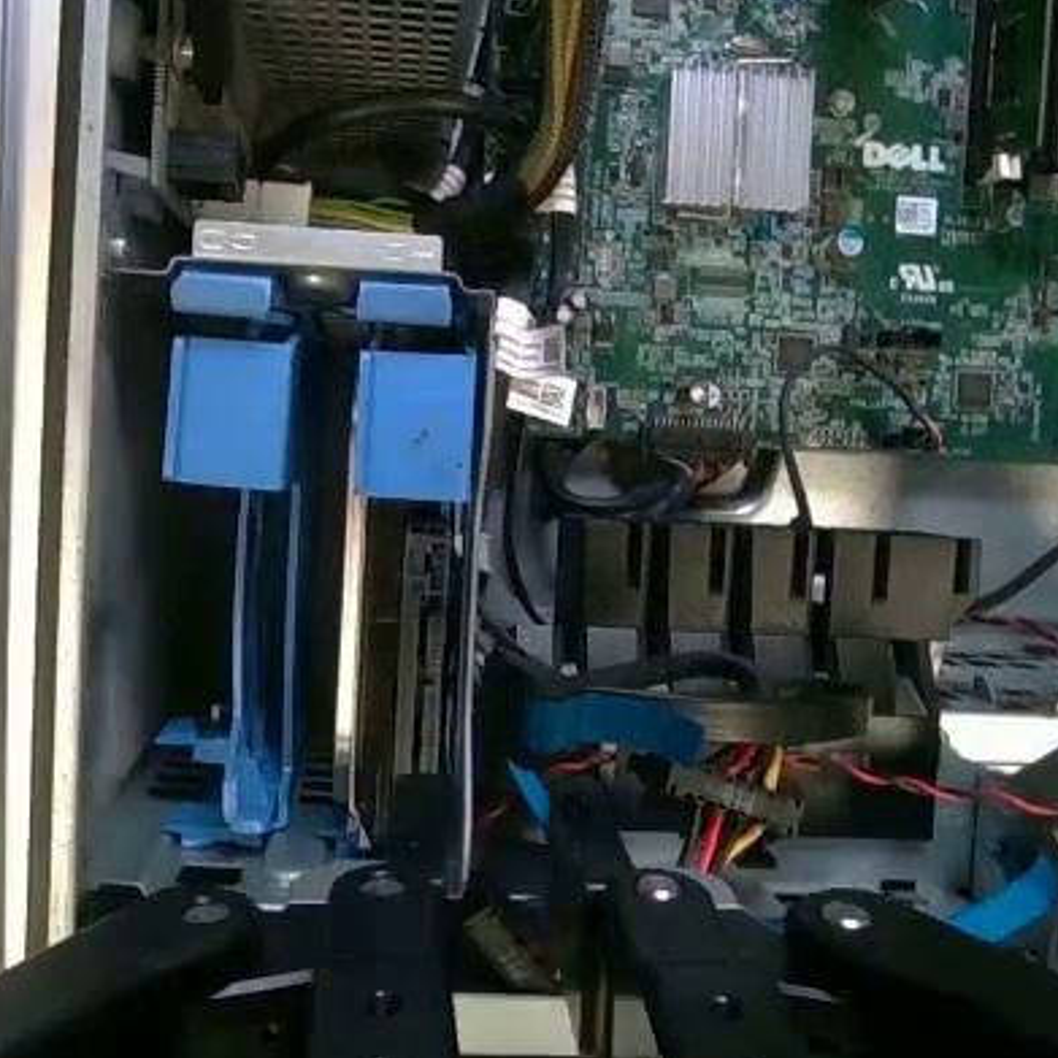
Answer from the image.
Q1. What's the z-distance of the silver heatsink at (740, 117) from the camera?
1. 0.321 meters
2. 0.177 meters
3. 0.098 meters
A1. 1

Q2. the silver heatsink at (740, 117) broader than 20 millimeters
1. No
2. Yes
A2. 2

